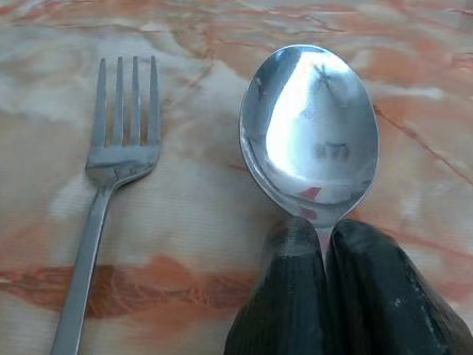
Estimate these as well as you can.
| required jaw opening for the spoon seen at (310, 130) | 5 cm |
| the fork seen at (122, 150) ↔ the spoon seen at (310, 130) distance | 6 cm |
